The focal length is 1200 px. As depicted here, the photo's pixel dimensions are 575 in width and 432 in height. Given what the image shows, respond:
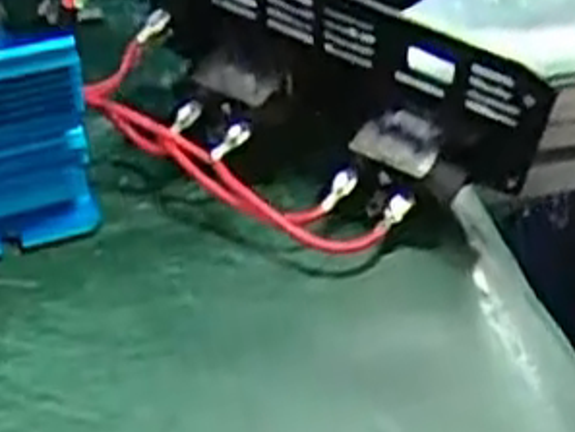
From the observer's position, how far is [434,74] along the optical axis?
359mm

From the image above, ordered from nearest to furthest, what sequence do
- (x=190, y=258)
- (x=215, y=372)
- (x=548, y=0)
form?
(x=215, y=372) → (x=190, y=258) → (x=548, y=0)

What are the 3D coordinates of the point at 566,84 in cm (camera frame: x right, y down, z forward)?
(10.0, -4.7, 43.5)

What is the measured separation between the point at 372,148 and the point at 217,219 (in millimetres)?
52

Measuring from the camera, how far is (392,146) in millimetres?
362

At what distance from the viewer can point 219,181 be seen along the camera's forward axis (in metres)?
0.36

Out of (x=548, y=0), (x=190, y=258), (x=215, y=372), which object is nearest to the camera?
(x=215, y=372)

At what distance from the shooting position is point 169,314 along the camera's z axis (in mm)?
338

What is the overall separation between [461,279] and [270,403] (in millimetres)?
75

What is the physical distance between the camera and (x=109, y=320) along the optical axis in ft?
1.10

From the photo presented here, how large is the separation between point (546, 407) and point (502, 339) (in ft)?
0.08

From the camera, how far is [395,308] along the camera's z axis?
13.72 inches

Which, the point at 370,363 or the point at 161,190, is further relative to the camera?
the point at 161,190

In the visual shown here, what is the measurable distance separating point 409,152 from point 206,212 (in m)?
0.07

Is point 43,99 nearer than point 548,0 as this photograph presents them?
Yes

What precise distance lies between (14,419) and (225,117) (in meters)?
0.12

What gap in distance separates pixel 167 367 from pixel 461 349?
83 millimetres

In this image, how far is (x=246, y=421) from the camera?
0.31m

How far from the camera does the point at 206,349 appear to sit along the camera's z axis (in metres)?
0.33

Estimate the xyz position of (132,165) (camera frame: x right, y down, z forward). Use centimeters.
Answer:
(-5.0, -1.6, 38.4)

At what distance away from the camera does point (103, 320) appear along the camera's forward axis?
0.34 meters

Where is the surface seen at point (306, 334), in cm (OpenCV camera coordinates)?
(0.5, 3.3, 33.6)

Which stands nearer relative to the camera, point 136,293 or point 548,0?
point 136,293
